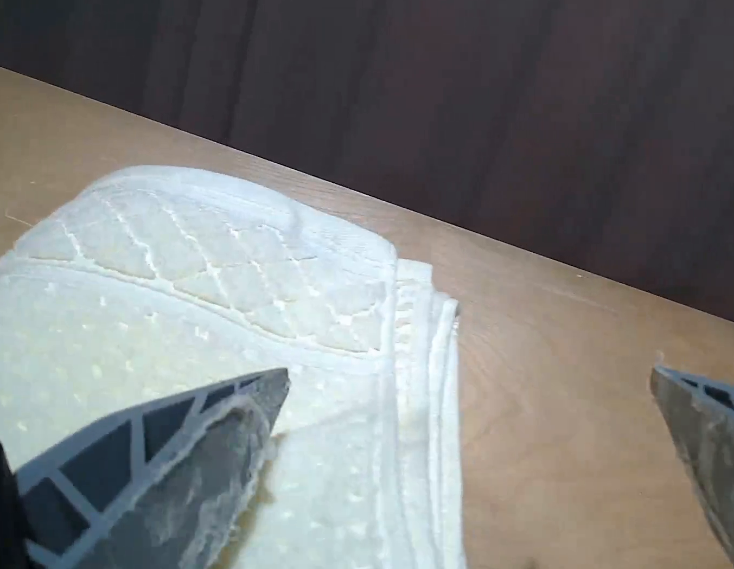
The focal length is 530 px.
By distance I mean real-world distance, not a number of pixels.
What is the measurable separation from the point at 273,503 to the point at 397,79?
0.819 meters

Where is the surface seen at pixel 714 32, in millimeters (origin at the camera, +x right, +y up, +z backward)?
(521, 384, -672)

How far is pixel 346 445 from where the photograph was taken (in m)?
0.133

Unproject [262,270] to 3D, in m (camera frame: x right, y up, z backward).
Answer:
(-0.037, 0.004, -0.192)

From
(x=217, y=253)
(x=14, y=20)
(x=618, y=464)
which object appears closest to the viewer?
(x=217, y=253)

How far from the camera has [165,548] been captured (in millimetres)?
79

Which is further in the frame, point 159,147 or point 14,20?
point 14,20

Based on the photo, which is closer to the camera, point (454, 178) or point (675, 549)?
point (675, 549)

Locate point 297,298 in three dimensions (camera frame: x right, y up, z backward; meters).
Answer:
(-0.025, -0.005, -0.190)

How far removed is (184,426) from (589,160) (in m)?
0.865

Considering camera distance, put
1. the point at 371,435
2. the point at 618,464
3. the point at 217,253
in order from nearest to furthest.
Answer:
the point at 371,435
the point at 217,253
the point at 618,464

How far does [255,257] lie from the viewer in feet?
0.636

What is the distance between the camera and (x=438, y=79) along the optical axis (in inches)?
32.42

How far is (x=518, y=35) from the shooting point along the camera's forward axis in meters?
0.756

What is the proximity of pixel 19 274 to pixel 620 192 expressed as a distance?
0.873 metres

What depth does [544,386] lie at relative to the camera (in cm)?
25.6

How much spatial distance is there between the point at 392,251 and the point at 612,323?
0.177 meters

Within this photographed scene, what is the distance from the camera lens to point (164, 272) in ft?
0.573

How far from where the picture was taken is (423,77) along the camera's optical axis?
2.716 feet

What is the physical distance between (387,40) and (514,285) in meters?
0.623

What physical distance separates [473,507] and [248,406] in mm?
124

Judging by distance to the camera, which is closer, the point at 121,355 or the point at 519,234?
the point at 121,355

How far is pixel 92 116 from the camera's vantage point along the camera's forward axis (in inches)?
14.30
